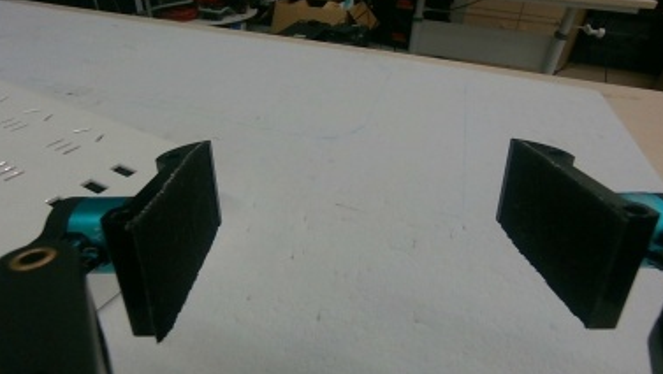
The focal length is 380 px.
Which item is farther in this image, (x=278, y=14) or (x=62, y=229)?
(x=278, y=14)

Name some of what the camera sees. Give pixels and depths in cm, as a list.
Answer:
- strip (9, 169): 16.3 cm

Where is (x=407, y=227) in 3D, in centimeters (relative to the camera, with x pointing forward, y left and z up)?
(19.3, -3.8, -2.0)

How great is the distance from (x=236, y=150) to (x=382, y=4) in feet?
9.415

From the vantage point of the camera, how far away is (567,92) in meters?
0.362

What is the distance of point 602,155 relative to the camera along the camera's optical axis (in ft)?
0.872

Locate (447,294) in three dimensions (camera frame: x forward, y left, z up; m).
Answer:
(0.161, -0.049, -0.045)

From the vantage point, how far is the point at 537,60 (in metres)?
1.701

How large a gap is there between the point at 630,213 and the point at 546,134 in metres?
0.245

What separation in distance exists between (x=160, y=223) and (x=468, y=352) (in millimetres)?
119

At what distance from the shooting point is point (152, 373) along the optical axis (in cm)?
12.7

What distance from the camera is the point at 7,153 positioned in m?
0.172

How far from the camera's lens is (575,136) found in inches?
11.26

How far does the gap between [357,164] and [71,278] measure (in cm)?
19.2

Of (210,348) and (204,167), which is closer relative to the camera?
(204,167)

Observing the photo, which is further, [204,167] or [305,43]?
[305,43]

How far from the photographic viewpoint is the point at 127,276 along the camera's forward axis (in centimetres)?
7.0

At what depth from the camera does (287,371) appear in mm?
130
